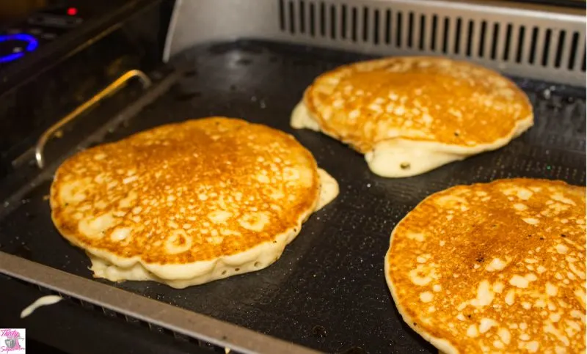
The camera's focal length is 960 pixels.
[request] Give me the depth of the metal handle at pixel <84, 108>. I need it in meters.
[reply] roughly 0.501 m
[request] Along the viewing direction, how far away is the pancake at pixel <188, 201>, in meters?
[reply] roughly 0.443 m
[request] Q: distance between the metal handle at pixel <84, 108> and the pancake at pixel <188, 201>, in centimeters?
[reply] roughly 9.6 cm
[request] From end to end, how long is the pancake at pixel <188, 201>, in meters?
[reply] roughly 0.133 m
